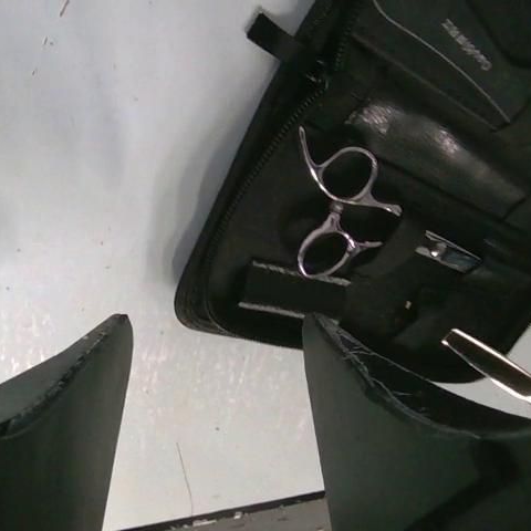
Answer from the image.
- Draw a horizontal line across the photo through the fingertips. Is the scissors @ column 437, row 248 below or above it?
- The scissors @ column 437, row 248 appears above the fingertips in the photo.
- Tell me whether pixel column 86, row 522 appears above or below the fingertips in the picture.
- In the picture, pixel column 86, row 522 is below the fingertips.
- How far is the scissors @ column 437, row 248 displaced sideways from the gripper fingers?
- The TCP must translate sideways to align with the scissors @ column 437, row 248, by 0.102 m to the right.
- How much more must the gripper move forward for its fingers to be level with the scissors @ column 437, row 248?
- Only counting the approach direction, the scissors @ column 437, row 248 is forward of the fingertip plane by 0.066 m.
